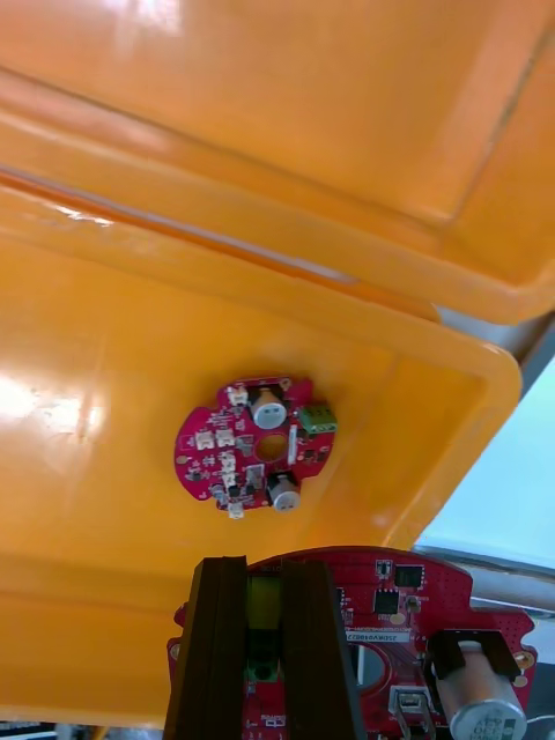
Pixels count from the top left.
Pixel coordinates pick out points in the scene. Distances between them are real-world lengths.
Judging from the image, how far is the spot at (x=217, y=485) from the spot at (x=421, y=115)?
207 millimeters
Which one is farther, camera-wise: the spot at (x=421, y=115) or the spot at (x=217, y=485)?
the spot at (x=217, y=485)
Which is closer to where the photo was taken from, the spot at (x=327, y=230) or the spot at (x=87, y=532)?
the spot at (x=327, y=230)
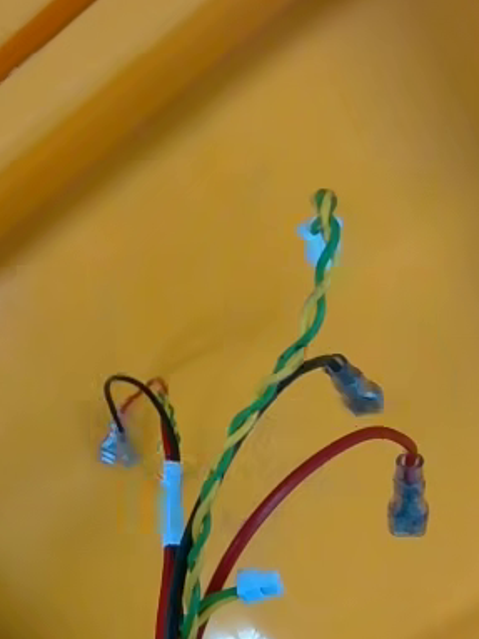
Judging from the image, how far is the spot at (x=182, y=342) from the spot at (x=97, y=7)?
116 millimeters
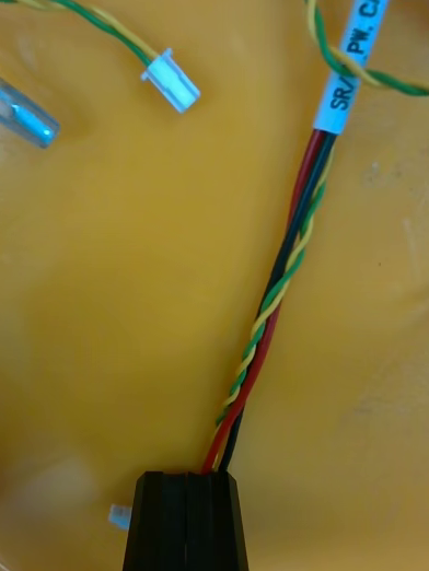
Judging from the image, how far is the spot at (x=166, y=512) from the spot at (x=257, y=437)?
26 millimeters
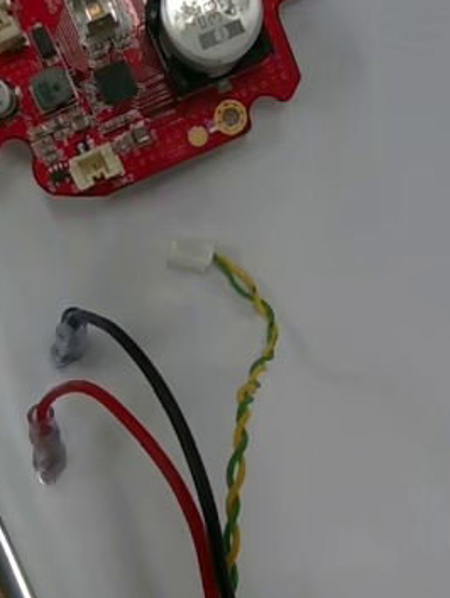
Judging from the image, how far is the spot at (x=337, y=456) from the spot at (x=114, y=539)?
54 millimeters
